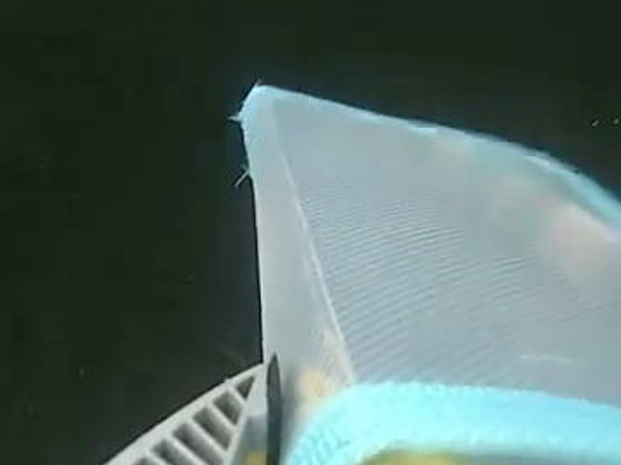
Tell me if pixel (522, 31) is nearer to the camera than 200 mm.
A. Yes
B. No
B
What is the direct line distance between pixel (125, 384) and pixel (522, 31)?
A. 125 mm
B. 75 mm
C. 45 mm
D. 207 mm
D
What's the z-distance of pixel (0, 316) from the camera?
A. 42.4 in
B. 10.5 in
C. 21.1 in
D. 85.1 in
B
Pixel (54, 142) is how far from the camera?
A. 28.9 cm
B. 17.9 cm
A
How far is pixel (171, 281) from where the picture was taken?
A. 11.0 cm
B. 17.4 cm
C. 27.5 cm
C
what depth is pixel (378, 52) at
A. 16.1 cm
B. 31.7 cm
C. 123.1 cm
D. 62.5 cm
B
